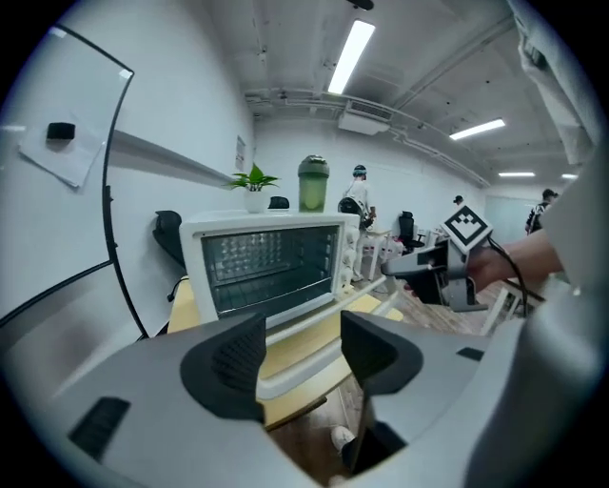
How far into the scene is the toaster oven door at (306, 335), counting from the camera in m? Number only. 0.31
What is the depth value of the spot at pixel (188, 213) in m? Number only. 1.27
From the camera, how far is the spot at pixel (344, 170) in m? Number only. 3.06
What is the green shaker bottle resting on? It is on top of the white toaster oven.
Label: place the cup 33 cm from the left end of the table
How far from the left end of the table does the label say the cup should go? 33 cm
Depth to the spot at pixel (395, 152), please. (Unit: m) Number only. 2.99
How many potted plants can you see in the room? There is one potted plant.
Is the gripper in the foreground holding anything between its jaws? No, there is nothing held between its jaws.
